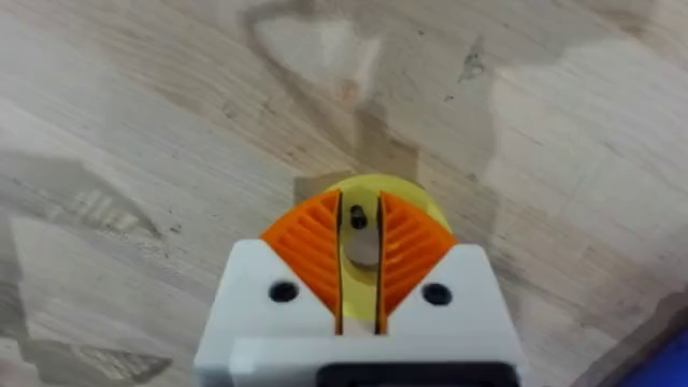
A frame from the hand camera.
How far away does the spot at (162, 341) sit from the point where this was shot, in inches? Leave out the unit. 10.7
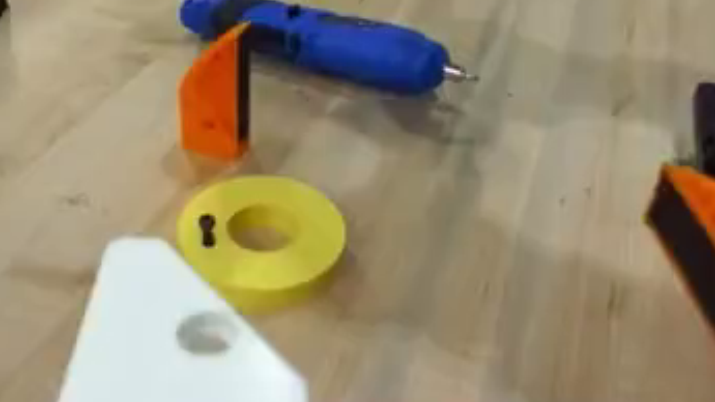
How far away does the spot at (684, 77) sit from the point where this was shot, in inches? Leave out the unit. 23.8
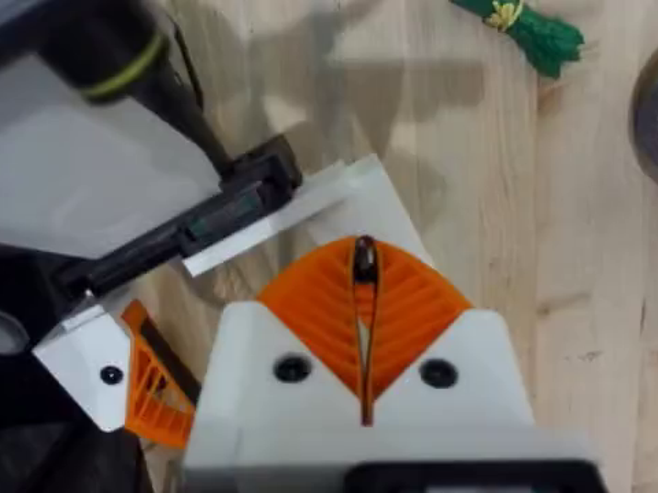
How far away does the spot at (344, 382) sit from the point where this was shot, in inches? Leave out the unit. 5.0
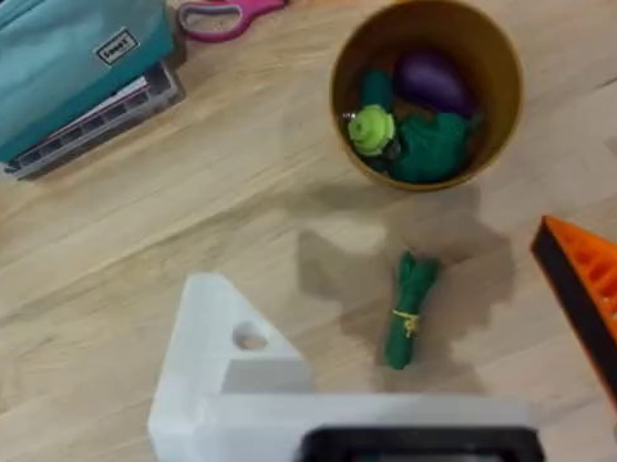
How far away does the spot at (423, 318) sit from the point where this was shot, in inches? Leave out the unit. 16.8
